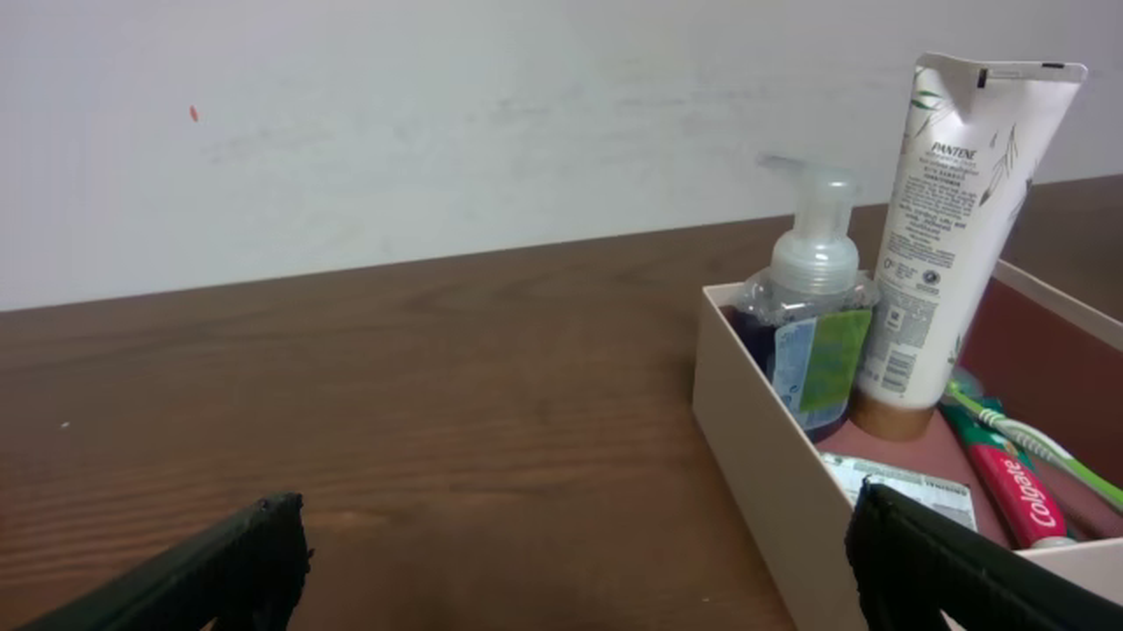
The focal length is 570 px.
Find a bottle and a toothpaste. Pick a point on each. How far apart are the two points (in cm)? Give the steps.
Bottle: at (804, 300), depth ~ 29.0 cm
Toothpaste: at (1001, 461), depth ~ 30.2 cm
Offset across the image ~ 14.0 cm
Depth offset = 30.2 - 29.0 = 1.2 cm
Straight-line distance = sqrt(offset across the image**2 + depth offset**2) = sqrt(14.0**2 + 1.2**2) = 14.1 cm
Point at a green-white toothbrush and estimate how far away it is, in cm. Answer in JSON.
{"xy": [960, 391], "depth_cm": 34.9}
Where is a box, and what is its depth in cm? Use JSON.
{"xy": [1043, 351], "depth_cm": 32.0}
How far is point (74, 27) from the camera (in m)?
0.47
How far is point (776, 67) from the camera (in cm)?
58.6
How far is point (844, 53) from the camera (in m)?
0.59
